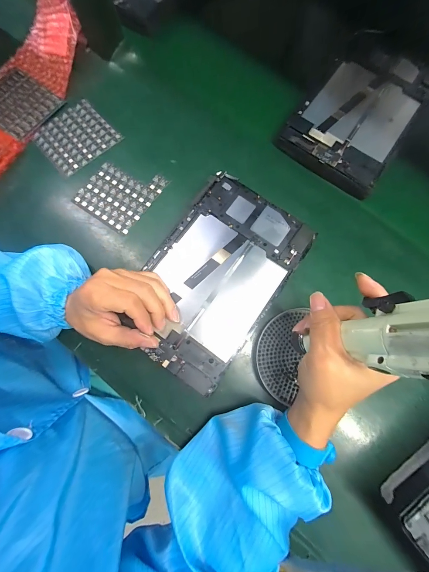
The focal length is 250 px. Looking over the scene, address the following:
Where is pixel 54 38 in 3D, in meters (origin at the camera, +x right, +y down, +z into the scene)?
(-0.241, -0.373, 0.380)

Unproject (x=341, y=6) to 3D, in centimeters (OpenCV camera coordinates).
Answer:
(32.1, -70.8, 64.0)

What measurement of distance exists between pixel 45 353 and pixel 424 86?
0.690 m

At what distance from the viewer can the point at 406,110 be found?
367 millimetres

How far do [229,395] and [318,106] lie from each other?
41.7 cm

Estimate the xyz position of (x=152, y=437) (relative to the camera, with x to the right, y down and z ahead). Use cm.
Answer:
(-10.0, 24.4, 40.7)

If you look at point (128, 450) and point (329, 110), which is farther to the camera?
point (329, 110)

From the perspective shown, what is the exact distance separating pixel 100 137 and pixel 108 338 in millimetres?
301

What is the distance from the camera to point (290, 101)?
14.74 inches

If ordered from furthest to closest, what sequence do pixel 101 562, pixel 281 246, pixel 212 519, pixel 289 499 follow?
pixel 281 246
pixel 212 519
pixel 101 562
pixel 289 499

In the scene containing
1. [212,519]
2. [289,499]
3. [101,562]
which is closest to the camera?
[289,499]

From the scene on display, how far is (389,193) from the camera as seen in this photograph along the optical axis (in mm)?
362

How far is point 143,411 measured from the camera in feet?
0.964

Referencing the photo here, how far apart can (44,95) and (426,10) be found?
0.891m

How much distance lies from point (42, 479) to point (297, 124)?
503 millimetres

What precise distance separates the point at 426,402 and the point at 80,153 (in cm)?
55.8

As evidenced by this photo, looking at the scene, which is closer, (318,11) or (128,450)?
(128,450)

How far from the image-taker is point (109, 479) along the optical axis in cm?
27.8

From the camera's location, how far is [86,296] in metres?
0.229

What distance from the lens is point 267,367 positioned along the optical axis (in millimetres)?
299

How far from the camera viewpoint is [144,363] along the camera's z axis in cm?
31.8

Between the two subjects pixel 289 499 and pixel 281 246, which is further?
pixel 281 246

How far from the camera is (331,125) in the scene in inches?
14.27
